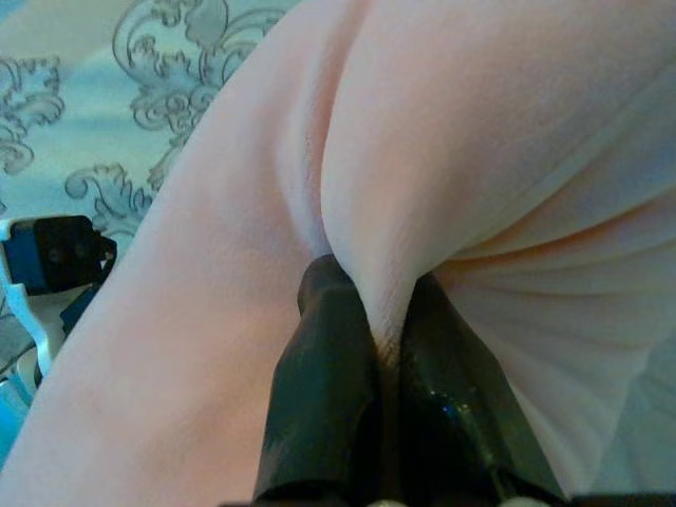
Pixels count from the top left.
Between pixel (x=614, y=374) and pixel (x=419, y=227), which is further from where the shot was taken?
Pixel (x=614, y=374).
depth of pixel (x=183, y=392)
About 9.9 centimeters.
From where this photo was taken, how far away is pixel (x=261, y=157)?
About 10.3 centimeters.
I'd like to know which is nearer the camera: pixel (x=320, y=50) or pixel (x=541, y=415).
Pixel (x=320, y=50).
Compute the depth of pixel (x=264, y=142) in camera coordinates.
About 10.3 centimeters.
